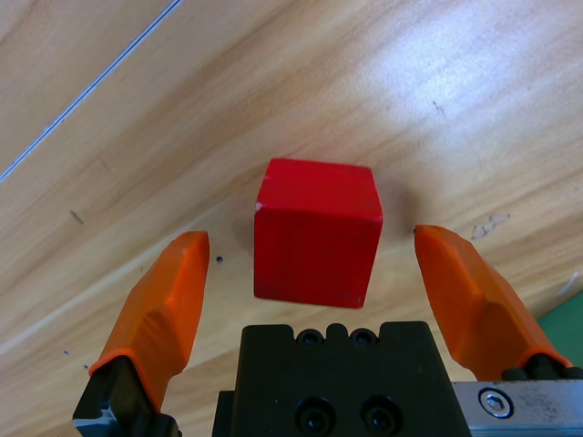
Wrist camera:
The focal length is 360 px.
depth from camera for the red cube near (317, 233)
Give it in cm. 11.4
Verify: width of the red cube near (317, 233) > 10 cm? No
Estimate the distance between the camera and the green cube near (567, 320). Give it in cm. 16.4
What is the true 3D distance from the red cube near (317, 233) to the green cube near (567, 320) in cm? 13.7
